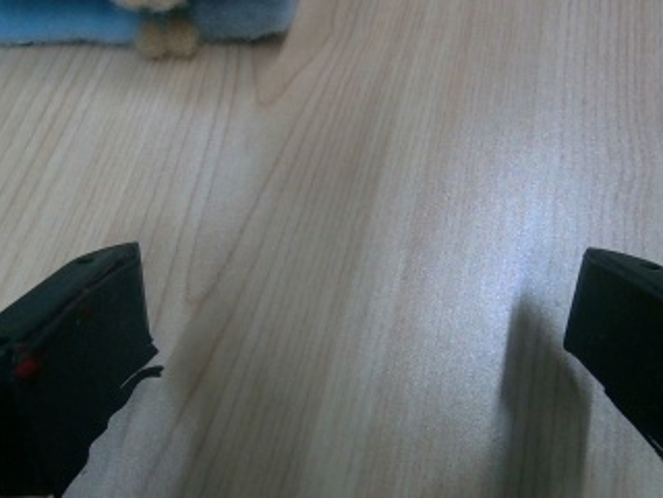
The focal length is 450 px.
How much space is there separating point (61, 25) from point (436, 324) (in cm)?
14.0

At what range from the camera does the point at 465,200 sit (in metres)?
0.118

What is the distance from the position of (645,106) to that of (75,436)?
15.4cm

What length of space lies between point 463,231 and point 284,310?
49 mm

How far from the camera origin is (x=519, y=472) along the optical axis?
0.096 metres

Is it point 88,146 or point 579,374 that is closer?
point 579,374

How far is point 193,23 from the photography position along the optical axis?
0.131 meters

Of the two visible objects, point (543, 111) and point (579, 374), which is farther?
point (543, 111)

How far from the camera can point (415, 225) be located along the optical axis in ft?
0.378

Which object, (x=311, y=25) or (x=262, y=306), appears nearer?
(x=262, y=306)

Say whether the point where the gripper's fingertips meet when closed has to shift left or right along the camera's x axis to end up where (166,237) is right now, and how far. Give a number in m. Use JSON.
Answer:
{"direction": "left", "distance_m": 0.048}

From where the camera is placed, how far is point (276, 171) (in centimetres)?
12.1

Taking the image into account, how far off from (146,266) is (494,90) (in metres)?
0.107

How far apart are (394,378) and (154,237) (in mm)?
69

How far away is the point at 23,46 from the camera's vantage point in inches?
5.44

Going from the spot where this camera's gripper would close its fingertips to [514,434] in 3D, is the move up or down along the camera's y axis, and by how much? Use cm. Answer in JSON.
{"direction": "down", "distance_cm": 3.3}

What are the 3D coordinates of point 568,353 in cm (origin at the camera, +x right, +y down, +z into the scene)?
(5.4, 2.4, 10.4)

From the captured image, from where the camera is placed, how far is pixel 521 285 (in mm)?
110

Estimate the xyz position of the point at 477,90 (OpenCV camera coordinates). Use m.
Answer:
(0.041, -0.045, 0.129)

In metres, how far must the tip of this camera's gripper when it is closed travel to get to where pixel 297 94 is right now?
0.056

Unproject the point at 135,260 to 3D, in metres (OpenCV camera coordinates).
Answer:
(-0.035, 0.002, 0.079)

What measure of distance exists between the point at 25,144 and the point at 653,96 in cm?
17.8

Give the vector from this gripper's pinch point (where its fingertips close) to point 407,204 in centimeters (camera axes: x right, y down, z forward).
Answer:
(1.4, -1.9, 0.3)

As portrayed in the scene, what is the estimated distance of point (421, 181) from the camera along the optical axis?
0.120 m

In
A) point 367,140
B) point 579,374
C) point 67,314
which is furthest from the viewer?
point 367,140

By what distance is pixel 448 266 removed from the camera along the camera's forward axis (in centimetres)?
11.2

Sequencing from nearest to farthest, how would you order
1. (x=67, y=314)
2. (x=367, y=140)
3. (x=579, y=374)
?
1. (x=67, y=314)
2. (x=579, y=374)
3. (x=367, y=140)
